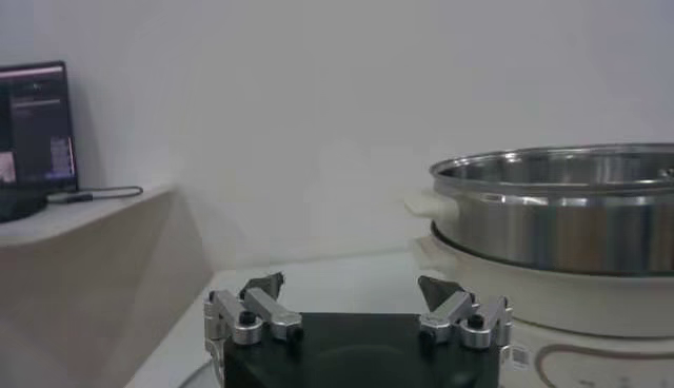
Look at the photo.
(1) Quick one: pixel (15, 162) or pixel (495, 282), which is farther out from the camera?
Solution: It's pixel (15, 162).
(2) the depth at pixel (43, 288)? Give it in mm.
Solution: I'd say 786 mm.
(3) Give me the depth of pixel (39, 131). Give it in mm.
Solution: About 683 mm from the camera.
(4) Which is farther from the spot the photo was taken from, pixel (157, 360) or pixel (448, 69)?
Solution: Pixel (448, 69) is farther.
(5) Measure pixel (236, 78) to pixel (15, 162), straight line. Give it in mm.
Solution: 473 mm or so.
(6) the depth at pixel (236, 78)? Give it in mm.
Solution: About 682 mm from the camera.
